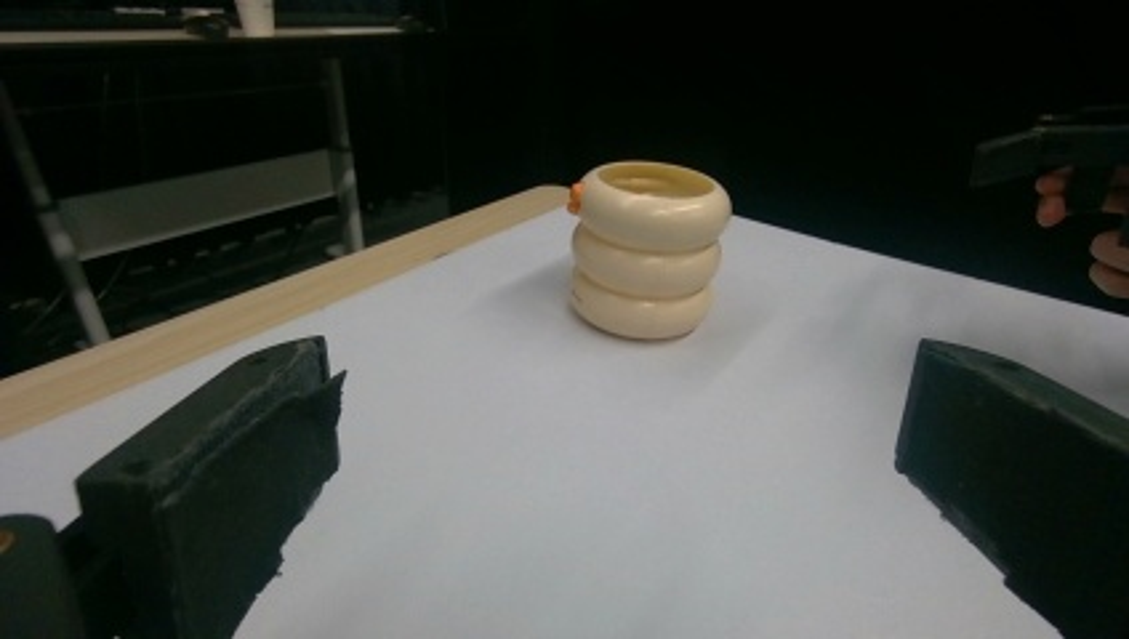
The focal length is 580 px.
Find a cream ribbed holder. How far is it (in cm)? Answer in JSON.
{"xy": [653, 206], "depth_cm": 34.4}
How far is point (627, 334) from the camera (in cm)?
38.5
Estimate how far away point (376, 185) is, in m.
2.12
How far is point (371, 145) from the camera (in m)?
2.02
